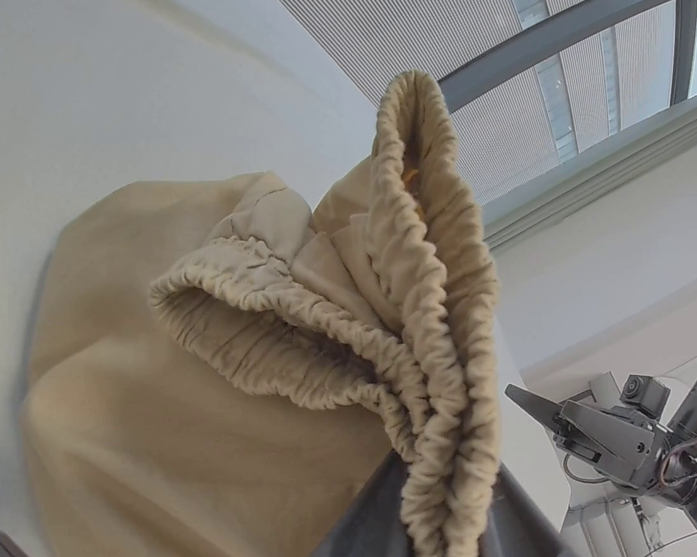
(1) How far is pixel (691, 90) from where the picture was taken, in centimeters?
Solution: 107.5 cm.
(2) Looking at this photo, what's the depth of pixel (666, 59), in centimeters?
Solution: Pixel (666, 59) sits about 97.8 cm away.
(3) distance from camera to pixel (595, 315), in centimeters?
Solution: Looks like 152.3 cm.
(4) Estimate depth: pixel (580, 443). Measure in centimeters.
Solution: Maybe 21.1 cm.
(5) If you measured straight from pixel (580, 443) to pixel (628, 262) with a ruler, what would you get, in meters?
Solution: Roughly 1.890 m.
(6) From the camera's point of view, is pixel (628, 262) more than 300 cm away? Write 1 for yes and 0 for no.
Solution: 0
